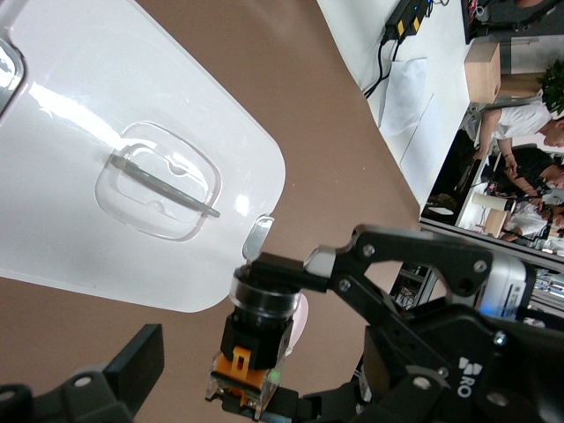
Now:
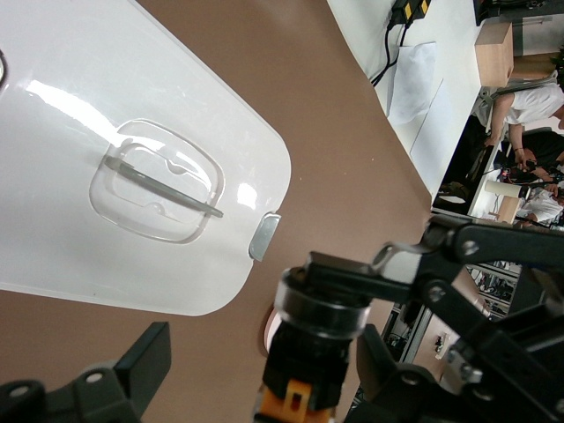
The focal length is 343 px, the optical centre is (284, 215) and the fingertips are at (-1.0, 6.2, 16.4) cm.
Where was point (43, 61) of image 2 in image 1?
[60, 65]
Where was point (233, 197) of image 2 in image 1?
[229, 199]
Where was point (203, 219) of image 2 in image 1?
[200, 219]
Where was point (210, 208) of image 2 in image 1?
[207, 208]
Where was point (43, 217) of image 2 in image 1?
[51, 211]
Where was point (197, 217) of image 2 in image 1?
[195, 216]
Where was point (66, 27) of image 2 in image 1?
[82, 35]
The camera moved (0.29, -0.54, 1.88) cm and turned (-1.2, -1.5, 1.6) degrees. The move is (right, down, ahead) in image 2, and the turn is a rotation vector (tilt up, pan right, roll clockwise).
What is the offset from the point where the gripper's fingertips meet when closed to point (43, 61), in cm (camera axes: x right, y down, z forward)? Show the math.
In image 1: (60, 65)
Lens distortion: small
Without the rotation = (60, 65) rotated by (1.2, 1.5, -1.6) degrees = (66, 65)
Disparity in x = 66 − 43 = 23 px
Pixels from centre = 66 − 284 = -218 px
Depth = (focal length × move right − pixels from centre × move ahead) / disparity = (343 × 0.29 − (-218) × 1.88) / 23 = (99.47 − (-409.84)) / 23 = 509.31 / 23 = 22.1 cm
Right of the camera ≈ -15.7 cm
Down from the camera ≈ -10.1 cm
From the fingertips = (right, down, depth) − fingertips = (-15.7, -10.1, 22.1) − (-1.0, 6.2, 16.4) = (-14.7, -16.3, 5.7) cm
Would closing now pinch that exact spot? no
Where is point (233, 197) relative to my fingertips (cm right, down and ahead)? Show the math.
In image 1: (229, 199)
Lens distortion: small
Without the rotation = (229, 199) rotated by (1.2, 1.5, -1.6) degrees = (238, 193)
Disparity in x = 238 − 233 = 5 px, too small to triangulate
Estimated depth ≈ 37.4 cm
Right of the camera = (x − centre x) × depth / focal length = (233 − 284) × 37.4 / 343 = -5.6 cm
Down from the camera = (y − centre y) × depth / focal length = (197 − 215) × 37.4 / 343 = -2.0 cm
From the fingertips = (right, down, depth) − fingertips = (-5.6, -2.0, 37.4) − (-1.0, 6.2, 16.4) = (-4.6, -8.2, 21.0) cm
Would closing now pinch that exact spot? no
